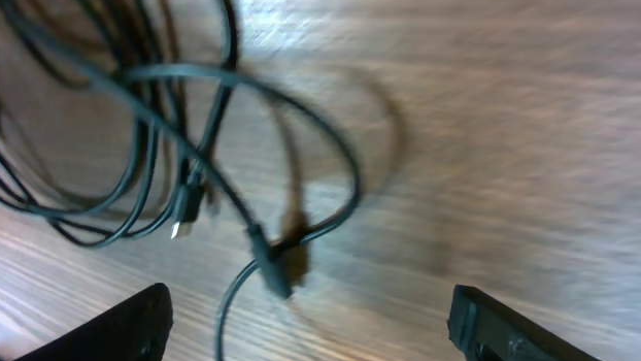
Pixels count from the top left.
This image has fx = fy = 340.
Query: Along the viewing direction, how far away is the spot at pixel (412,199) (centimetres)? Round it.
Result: about 10 centimetres
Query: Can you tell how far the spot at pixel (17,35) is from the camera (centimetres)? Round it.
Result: about 14 centimetres
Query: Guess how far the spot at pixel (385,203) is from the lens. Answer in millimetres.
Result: about 105 millimetres
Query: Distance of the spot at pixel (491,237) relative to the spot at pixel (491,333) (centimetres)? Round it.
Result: about 3 centimetres
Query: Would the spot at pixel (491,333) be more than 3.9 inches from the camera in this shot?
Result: no
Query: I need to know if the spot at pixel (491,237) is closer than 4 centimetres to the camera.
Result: no
